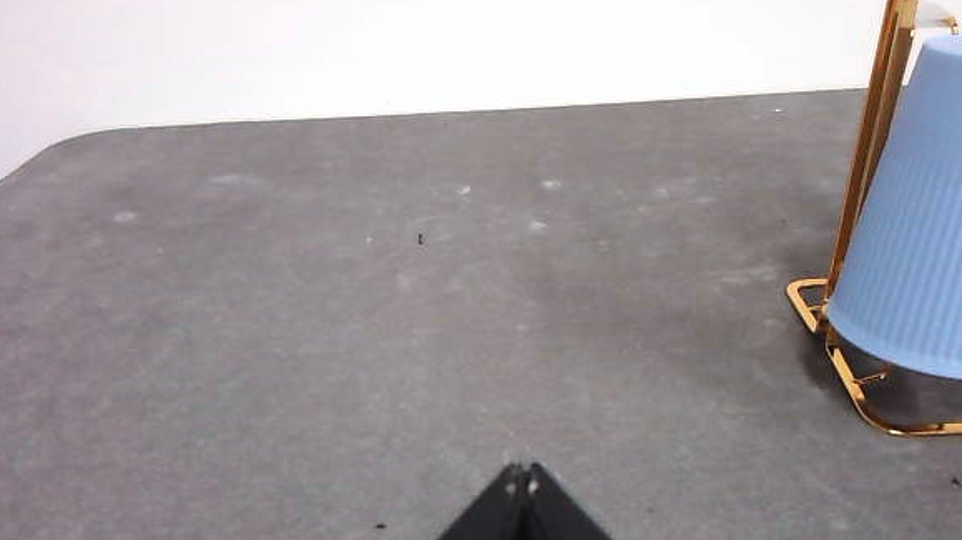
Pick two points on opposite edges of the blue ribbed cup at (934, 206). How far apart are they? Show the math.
Real size: about 11.6 cm
Edges: (934, 39), (934, 374)
Apparent size = 374 - 39 = 335 px
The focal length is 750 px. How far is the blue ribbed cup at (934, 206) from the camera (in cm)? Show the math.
Depth = focal length * real size / apparent size = 750 * 11.6 / 335 = 26.0 cm
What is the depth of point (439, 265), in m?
0.452
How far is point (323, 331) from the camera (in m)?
0.392
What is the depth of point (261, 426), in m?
0.329
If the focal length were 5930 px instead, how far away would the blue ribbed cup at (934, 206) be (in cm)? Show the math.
Depth = focal length * real size / apparent size = 5930 * 11.6 / 335 = 205.3 cm
